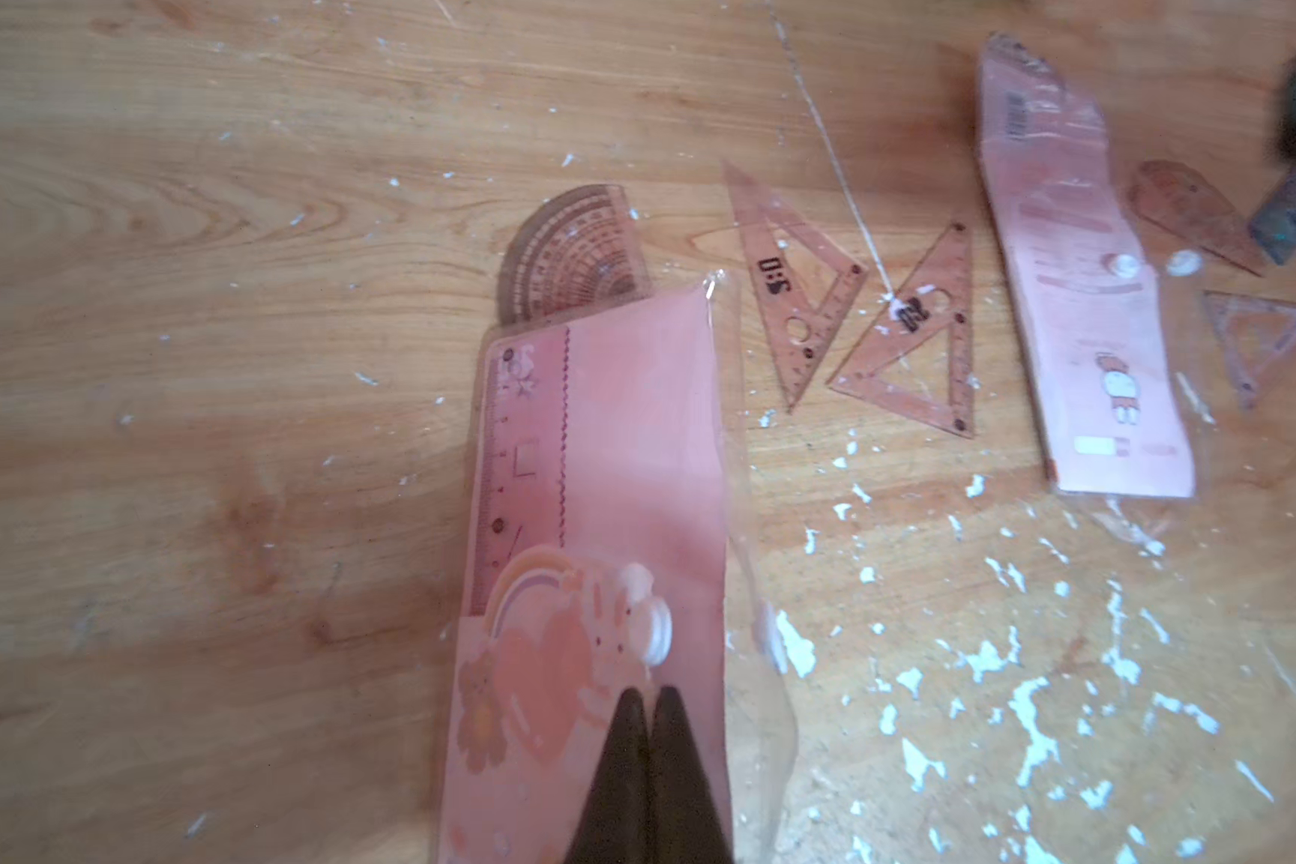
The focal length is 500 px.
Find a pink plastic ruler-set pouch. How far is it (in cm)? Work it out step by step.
Position in the image: (1080, 272)
Edges: (1032, 55), (1130, 495)
Size in pixels = √((1130 − 1032)² + (495 − 55)²) = 451 px
True size ≈ 22.7 cm
Distance = focal length × true size / size in pixels = 500 × 22.7 / 451 = 25.2 cm
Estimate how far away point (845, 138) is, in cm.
23.9
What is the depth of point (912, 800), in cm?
16.2
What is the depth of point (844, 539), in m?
0.182
